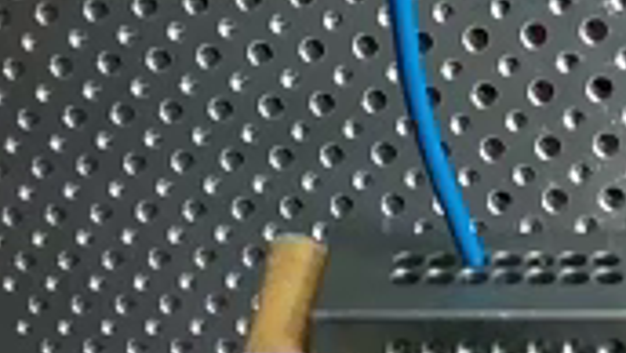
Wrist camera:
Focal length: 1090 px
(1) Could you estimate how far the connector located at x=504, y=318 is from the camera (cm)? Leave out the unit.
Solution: 11.0
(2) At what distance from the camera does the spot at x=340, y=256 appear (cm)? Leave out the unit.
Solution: 12.5
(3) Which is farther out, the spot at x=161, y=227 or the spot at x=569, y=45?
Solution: spot at x=161, y=227
